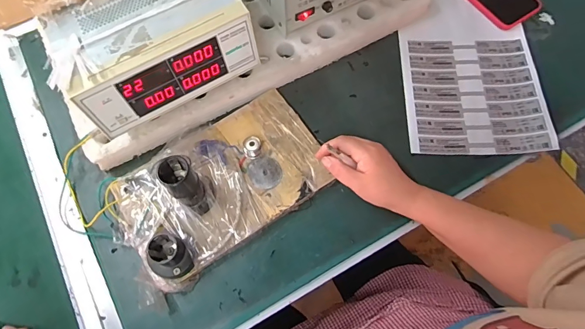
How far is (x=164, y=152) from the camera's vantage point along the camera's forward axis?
51.0cm

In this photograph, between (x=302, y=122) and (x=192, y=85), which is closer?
(x=192, y=85)

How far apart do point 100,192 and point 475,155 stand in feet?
1.71

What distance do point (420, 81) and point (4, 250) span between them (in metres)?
0.64

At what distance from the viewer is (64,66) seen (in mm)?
393

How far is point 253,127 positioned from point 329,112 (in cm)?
11.6

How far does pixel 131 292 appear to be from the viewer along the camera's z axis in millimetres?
463

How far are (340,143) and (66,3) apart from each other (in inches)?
14.23

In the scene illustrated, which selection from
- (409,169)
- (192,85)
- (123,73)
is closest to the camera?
(123,73)

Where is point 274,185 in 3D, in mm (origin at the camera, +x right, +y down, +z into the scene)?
(-24, 28, 494)

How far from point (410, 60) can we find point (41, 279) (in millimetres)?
608

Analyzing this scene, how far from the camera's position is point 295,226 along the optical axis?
492mm

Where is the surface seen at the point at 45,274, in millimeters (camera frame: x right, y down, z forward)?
(-330, 147, 498)

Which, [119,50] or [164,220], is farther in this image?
[164,220]

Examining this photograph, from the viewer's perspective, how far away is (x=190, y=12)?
0.41 metres

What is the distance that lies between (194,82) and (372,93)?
0.860 feet

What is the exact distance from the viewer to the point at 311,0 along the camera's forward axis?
515mm

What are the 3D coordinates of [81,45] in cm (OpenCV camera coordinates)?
(-23.2, -13.1, 41.0)

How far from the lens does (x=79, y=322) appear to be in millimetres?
472

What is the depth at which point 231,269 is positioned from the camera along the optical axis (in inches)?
18.69

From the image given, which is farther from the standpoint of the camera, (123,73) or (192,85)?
(192,85)

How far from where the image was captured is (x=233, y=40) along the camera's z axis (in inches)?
17.21

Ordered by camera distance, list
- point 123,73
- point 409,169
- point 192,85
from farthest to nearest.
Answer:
point 409,169, point 192,85, point 123,73
